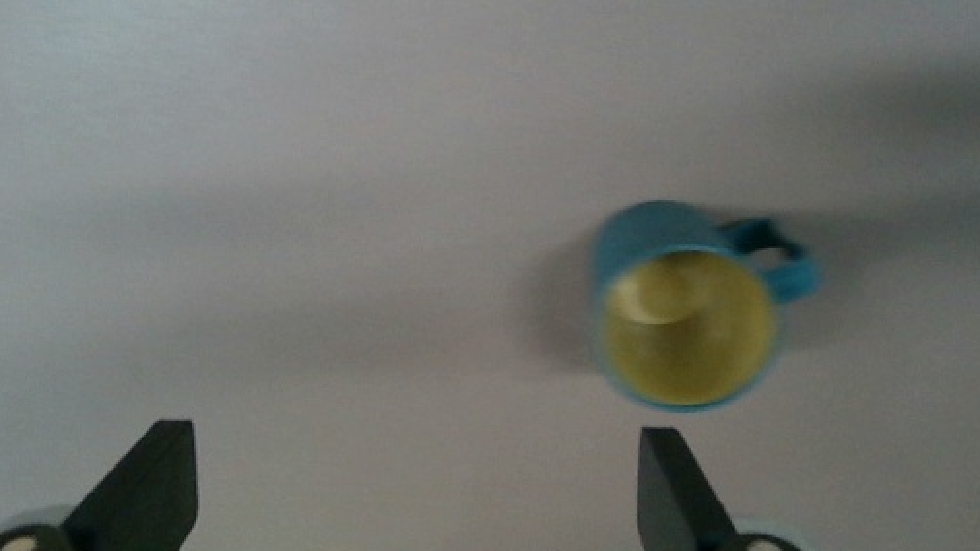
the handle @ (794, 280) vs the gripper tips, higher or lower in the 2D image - higher
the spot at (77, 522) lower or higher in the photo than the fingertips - lower
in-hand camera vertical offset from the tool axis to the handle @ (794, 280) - up 0.2 cm
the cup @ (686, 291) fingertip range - 29.1 cm
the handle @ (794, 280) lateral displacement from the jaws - right 16.0 cm
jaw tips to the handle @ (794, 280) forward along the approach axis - 17.9 cm
